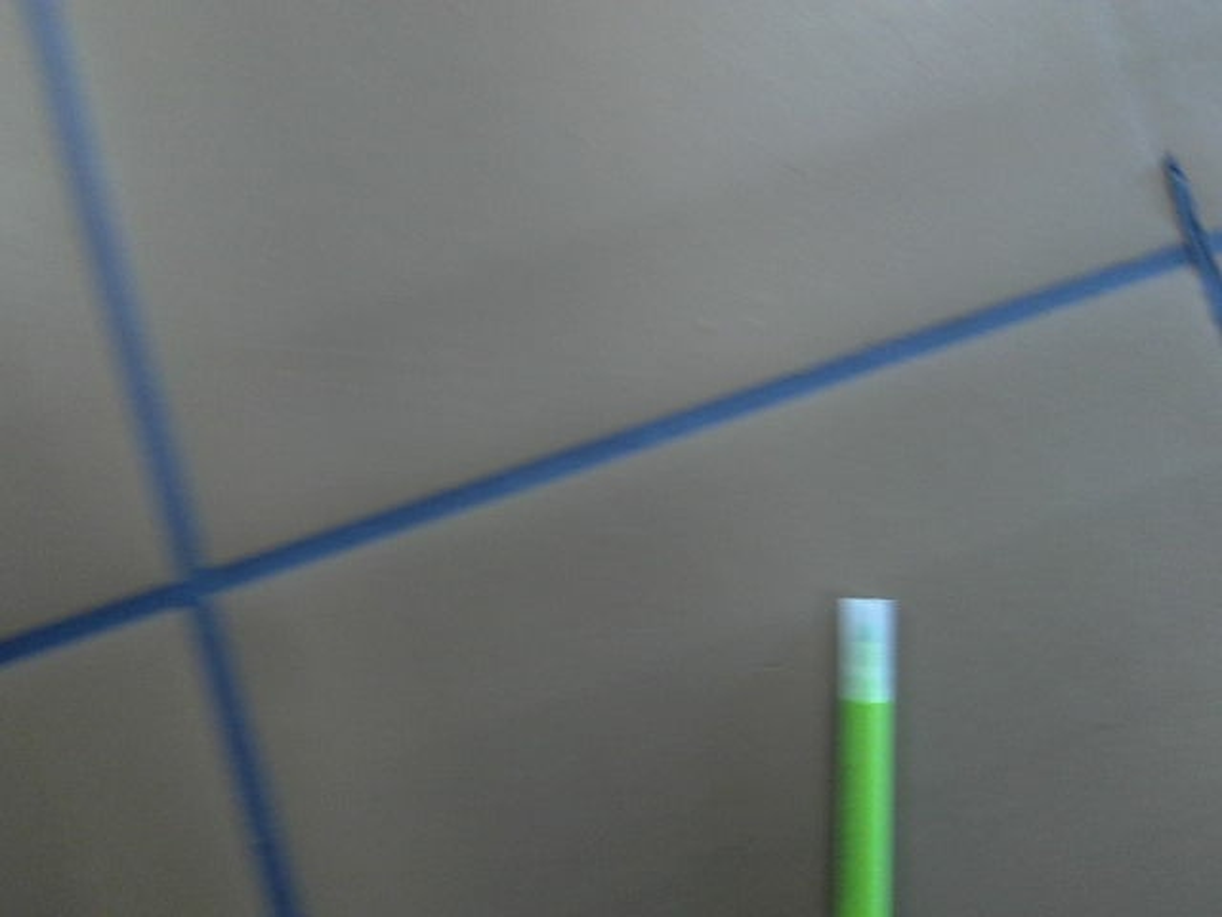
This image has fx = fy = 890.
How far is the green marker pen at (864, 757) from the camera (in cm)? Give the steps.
True size ≈ 2.2 cm
Endpoints: (835, 757), (894, 758)
Size in pixels = sqrt((894 - 835)^2 + (758 - 757)^2) = 59 px
Depth = focal length * true size / size in pixels = 890 * 2.2 / 59 = 33.2 cm
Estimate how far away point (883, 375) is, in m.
0.343
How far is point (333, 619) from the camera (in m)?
0.329
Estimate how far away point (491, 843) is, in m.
0.323
